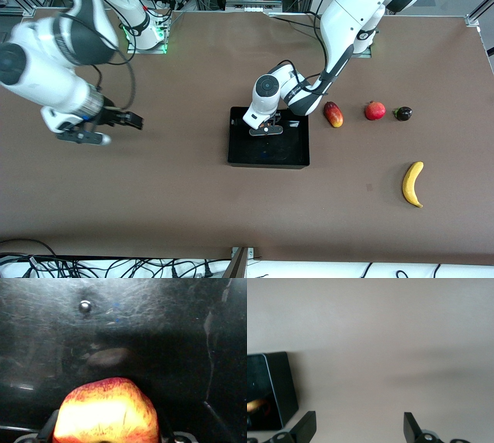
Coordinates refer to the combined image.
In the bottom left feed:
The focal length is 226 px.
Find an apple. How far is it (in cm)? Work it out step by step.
Pixel: (105, 422)
Endpoints: (55, 424), (158, 424)
Size in the image = 158 - 55 = 103 px
Physical size ≈ 5.7 cm
Distance from the camera = focal length × physical size / size in the image = 226 × 5.7 / 103 = 12.5 cm
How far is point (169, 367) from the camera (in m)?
0.175
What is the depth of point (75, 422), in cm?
11.9
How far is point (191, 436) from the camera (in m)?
0.130
